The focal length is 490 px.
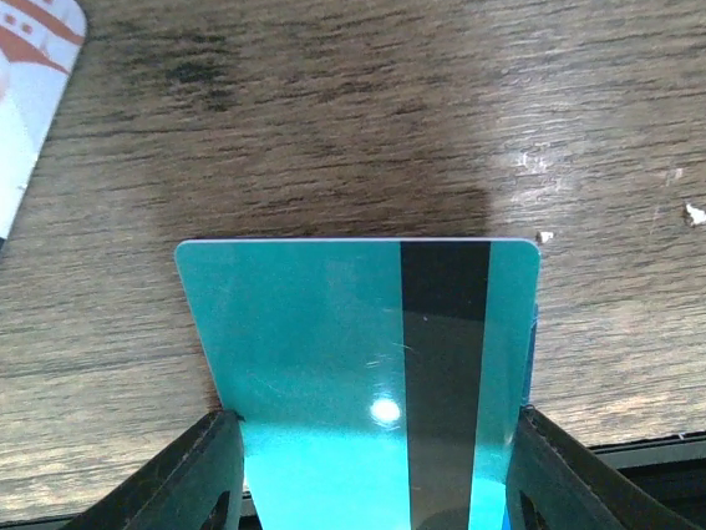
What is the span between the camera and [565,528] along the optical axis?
0.221 ft

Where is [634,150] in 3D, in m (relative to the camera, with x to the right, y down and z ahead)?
(0.042, -0.017, 0.070)

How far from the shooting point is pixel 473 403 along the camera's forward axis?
0.084m

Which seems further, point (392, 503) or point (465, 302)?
point (392, 503)

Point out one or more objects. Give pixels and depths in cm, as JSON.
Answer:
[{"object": "white-pink card", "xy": [5, 130], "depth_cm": 6.4}]

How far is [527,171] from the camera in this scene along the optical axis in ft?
0.233

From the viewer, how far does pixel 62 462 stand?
0.099 m

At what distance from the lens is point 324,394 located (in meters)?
0.087

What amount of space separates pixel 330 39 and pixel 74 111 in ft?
0.113

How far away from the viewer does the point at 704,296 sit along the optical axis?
0.085 meters

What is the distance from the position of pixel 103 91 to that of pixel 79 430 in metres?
0.066

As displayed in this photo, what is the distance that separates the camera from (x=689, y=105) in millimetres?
67

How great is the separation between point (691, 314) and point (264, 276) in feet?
0.255

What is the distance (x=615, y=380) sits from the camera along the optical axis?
96 millimetres

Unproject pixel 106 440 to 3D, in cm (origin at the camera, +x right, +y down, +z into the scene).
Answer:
(-4.8, 3.4, 9.7)

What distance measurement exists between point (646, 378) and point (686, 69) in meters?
0.061

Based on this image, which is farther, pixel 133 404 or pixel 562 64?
pixel 133 404
